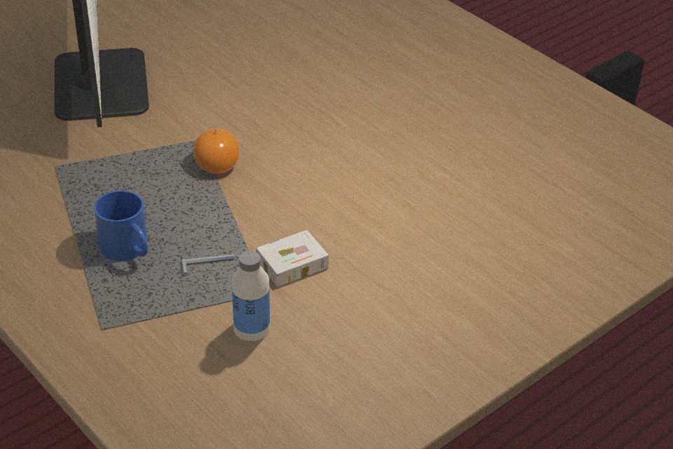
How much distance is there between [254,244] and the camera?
1.927 meters

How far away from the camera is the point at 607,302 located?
1.842m

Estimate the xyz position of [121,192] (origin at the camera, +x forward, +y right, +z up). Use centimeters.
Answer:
(189.1, -33.7, 5.0)

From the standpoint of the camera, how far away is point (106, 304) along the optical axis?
71.34 inches

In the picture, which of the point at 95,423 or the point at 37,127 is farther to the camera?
the point at 37,127

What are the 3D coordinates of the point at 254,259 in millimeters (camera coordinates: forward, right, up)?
(1692, -114, -49)

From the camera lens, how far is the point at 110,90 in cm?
223.2

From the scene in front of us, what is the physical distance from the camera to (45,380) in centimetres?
169.9

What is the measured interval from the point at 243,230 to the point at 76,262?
270mm

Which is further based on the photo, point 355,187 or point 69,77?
point 69,77

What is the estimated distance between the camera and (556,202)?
6.646 feet

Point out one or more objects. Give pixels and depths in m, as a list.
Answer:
- box (292,257): 1.863 m
- bottle (250,298): 1.708 m

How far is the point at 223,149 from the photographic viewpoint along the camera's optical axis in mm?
2014

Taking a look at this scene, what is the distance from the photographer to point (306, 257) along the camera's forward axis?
1863 mm

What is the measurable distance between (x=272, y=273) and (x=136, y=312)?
214 mm

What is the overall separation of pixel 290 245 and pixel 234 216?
0.468 ft

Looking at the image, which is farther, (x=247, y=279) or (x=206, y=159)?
(x=206, y=159)

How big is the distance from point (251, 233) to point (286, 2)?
0.742 metres
